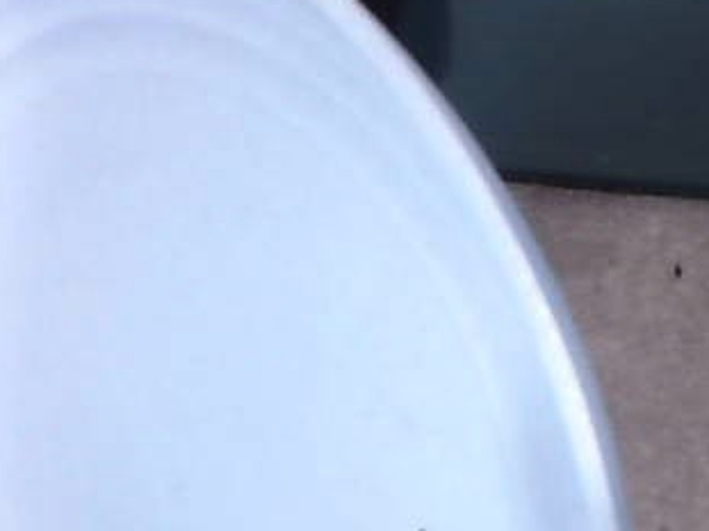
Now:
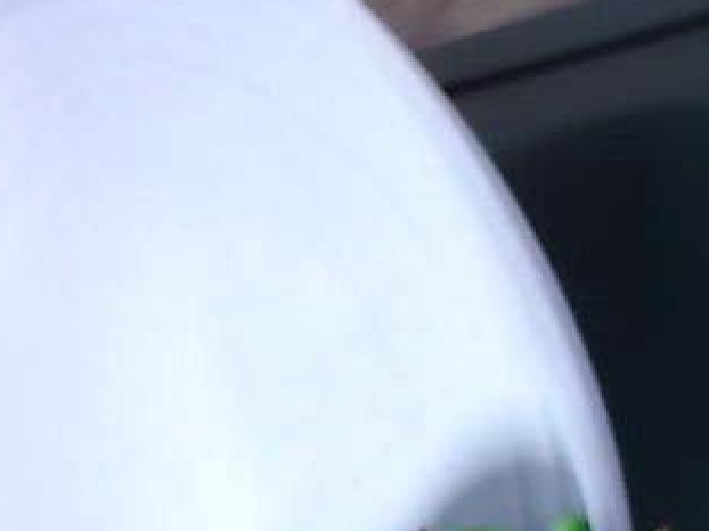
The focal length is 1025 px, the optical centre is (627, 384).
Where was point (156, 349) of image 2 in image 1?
out of view
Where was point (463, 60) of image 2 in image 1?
out of view
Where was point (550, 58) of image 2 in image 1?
out of view
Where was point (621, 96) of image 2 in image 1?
out of view
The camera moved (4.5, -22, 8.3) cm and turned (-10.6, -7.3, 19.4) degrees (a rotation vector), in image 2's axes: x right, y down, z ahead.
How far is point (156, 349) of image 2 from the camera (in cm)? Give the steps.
Match in image 1: out of view, so can't triangulate
Depth ≈ 17.3 cm
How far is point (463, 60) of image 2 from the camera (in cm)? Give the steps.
Match in image 1: out of view, so can't triangulate
Depth ≈ 22.9 cm
